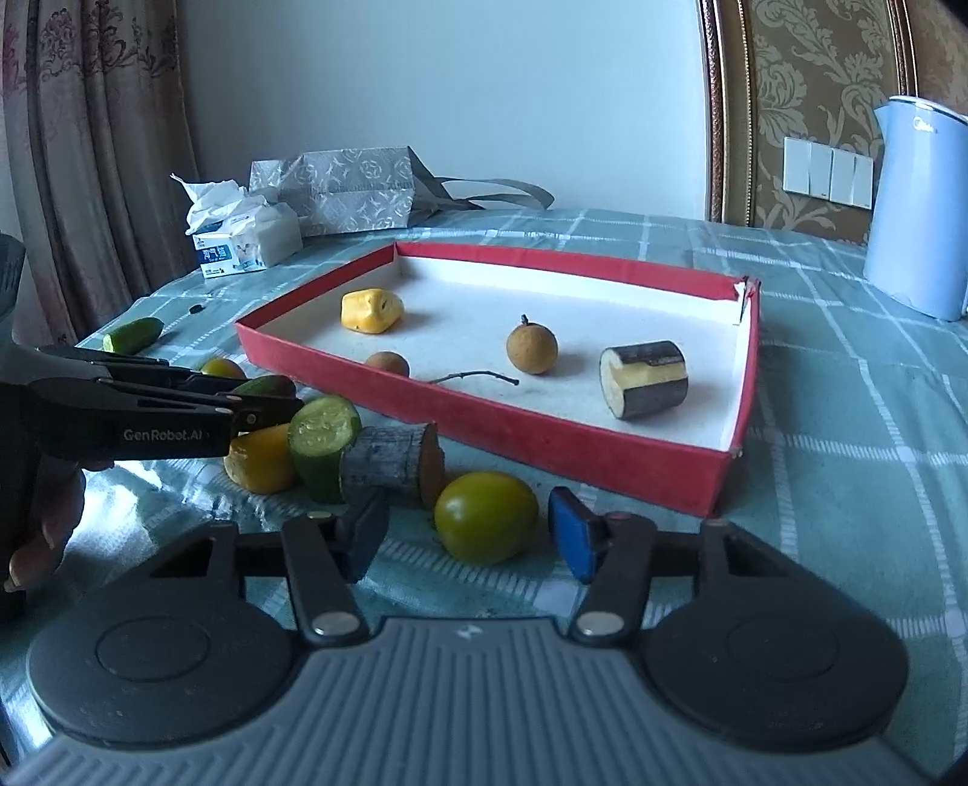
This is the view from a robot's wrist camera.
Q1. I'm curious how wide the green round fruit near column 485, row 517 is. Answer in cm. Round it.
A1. It's about 3 centimeters across.

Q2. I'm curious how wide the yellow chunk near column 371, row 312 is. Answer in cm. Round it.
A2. It's about 3 centimeters across.

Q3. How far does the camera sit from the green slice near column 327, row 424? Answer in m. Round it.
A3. It's roughly 0.18 meters from the lens.

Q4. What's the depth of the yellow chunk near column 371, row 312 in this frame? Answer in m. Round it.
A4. Roughly 0.30 meters.

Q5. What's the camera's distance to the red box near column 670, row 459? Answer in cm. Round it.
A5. Maybe 15 centimeters.

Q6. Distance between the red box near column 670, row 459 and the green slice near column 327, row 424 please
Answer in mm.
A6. Around 135 millimeters, point to point.

